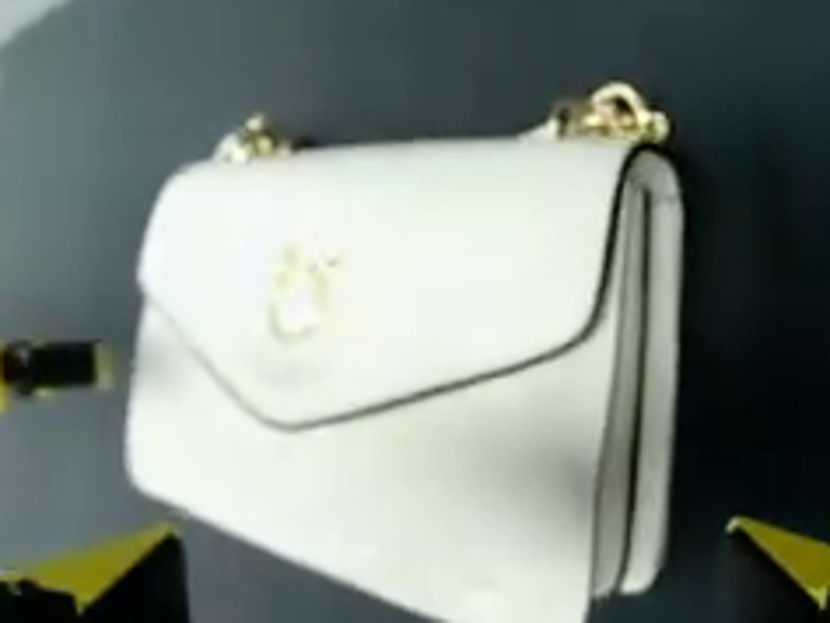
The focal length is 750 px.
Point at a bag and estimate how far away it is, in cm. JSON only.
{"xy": [415, 355], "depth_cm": 19.7}
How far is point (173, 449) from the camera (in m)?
0.260
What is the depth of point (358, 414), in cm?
20.7
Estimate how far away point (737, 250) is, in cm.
20.4
